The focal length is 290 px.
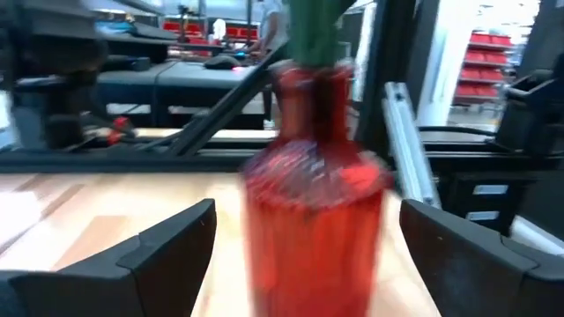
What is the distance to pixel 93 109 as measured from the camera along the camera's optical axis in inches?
12.89

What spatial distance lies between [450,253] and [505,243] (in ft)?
0.045

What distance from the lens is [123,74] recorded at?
599 mm

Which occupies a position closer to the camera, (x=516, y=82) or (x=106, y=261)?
(x=106, y=261)

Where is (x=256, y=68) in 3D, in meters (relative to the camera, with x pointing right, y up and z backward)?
(-0.030, 0.098, -0.299)

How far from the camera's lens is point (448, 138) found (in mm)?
434

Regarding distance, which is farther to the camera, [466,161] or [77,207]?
[466,161]

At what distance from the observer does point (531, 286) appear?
0.185 ft

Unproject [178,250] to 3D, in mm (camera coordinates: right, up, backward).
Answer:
(-28, -24, -76)

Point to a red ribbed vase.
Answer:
(313, 220)

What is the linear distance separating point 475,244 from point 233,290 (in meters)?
0.133

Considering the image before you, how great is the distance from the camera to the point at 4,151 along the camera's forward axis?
0.917 feet

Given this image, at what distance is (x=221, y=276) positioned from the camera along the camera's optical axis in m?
0.174

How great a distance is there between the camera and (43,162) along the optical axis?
0.933ft

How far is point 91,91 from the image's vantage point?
316 mm

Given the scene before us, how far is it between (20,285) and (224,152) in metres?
0.300

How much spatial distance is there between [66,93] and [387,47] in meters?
0.337
